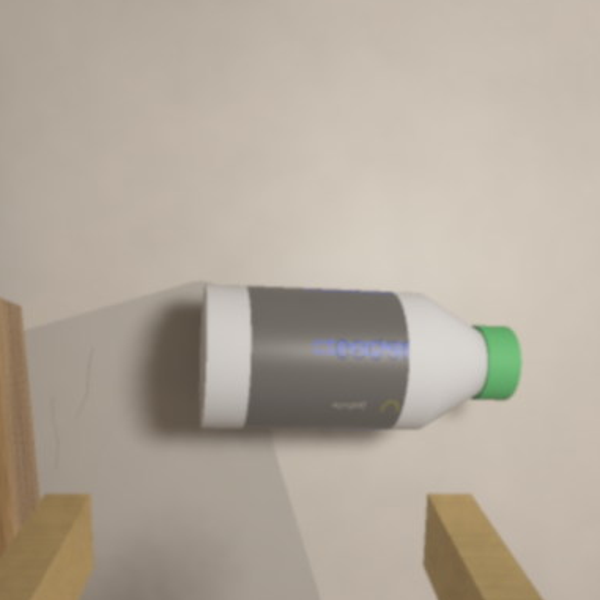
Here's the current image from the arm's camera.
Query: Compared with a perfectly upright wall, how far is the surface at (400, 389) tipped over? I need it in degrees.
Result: 66
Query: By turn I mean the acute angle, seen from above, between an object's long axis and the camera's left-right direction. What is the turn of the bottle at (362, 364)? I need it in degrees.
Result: 1
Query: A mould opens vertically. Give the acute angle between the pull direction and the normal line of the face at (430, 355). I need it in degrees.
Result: 4
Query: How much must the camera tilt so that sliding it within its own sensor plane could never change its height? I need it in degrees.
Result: 12
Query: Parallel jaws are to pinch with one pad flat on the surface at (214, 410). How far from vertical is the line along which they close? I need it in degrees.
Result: 47
